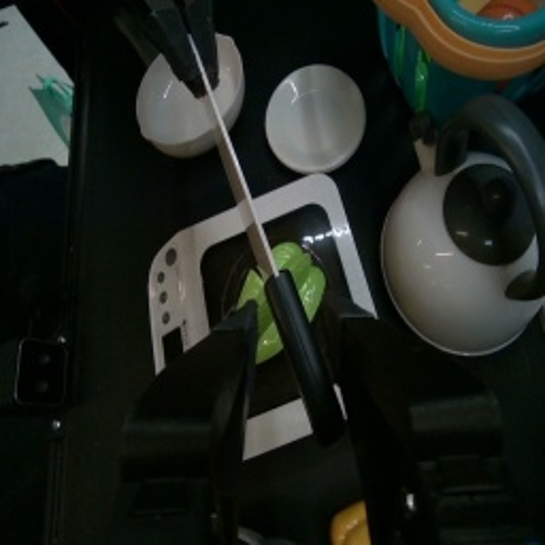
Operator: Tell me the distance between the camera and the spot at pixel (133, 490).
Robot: approximately 7.0 cm
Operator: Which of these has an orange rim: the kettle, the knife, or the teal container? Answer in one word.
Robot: Container
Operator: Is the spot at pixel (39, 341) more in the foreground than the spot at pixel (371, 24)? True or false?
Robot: true
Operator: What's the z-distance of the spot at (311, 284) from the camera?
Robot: approximately 25.0 cm
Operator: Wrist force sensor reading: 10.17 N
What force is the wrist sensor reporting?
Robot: The wrist sensor is reporting 10.17 N.
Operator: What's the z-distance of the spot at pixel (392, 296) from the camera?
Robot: approximately 28.4 cm
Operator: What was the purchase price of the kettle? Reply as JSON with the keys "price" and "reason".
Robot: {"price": null, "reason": "The photo can't show what the kettle cost."}
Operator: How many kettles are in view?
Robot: Just one kettle
